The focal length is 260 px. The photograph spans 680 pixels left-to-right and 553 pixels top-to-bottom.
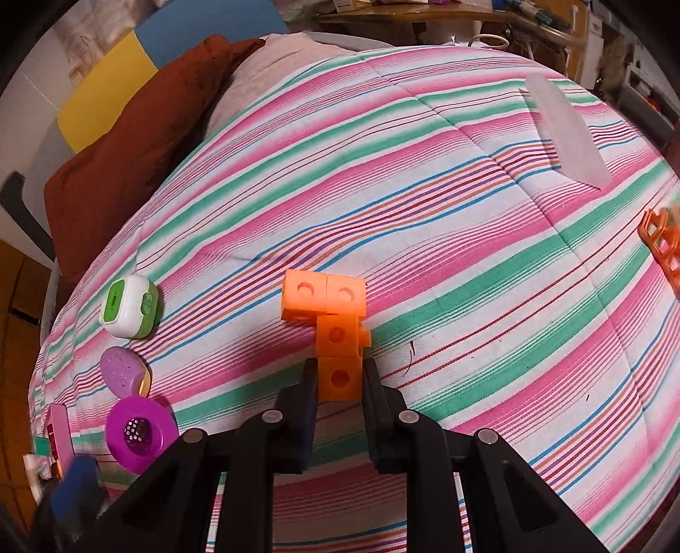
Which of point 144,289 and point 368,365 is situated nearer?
point 368,365

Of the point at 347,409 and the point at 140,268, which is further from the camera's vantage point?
the point at 140,268

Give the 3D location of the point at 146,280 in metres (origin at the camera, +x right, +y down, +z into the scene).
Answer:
(-0.154, -0.014, 0.169)

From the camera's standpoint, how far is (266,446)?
64 millimetres

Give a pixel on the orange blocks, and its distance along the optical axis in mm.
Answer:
(336,328), 117 mm

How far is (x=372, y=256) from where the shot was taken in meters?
0.15

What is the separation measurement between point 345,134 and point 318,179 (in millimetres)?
58

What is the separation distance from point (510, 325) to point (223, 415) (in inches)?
6.78

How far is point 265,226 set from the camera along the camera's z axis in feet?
0.59

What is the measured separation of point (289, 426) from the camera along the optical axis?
0.245 feet

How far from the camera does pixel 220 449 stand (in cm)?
6.5

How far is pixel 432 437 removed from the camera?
2.61 inches

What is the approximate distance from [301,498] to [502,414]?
11.2 cm

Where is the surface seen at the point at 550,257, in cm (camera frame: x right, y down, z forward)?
(12.5, -2.4, 11.6)

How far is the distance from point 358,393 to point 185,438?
0.07 meters

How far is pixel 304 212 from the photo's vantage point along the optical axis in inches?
6.86

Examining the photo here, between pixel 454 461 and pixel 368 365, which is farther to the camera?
pixel 368 365

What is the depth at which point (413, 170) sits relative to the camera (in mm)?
163
